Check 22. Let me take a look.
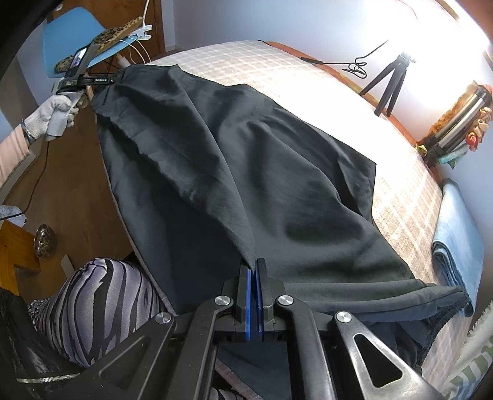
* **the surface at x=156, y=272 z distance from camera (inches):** 6.4
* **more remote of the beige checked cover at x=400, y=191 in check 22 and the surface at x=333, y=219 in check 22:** beige checked cover at x=400, y=191 in check 22
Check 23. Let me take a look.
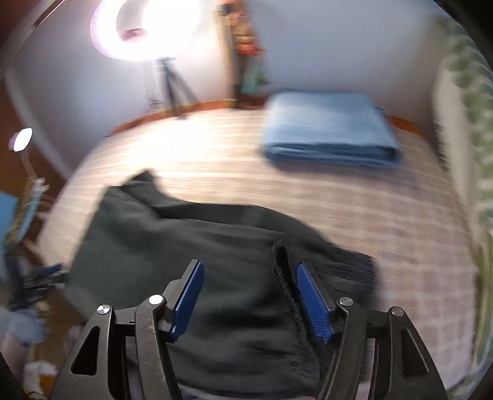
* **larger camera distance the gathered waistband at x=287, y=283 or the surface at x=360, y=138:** surface at x=360, y=138
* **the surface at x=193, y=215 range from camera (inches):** 9.3
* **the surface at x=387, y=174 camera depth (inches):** 10.1
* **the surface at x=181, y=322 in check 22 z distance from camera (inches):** 2.6
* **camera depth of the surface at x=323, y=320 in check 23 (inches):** 2.6
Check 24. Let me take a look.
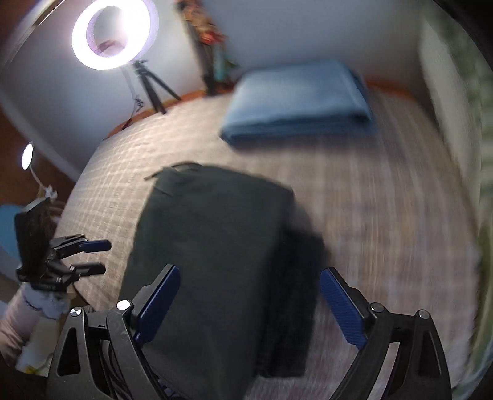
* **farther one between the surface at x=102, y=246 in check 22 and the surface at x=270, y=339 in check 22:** surface at x=102, y=246 in check 22
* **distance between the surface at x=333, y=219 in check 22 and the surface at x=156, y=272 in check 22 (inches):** 7.3
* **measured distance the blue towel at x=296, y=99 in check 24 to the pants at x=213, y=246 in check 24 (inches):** 9.7
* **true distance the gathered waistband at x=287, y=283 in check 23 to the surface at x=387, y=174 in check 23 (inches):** 9.9
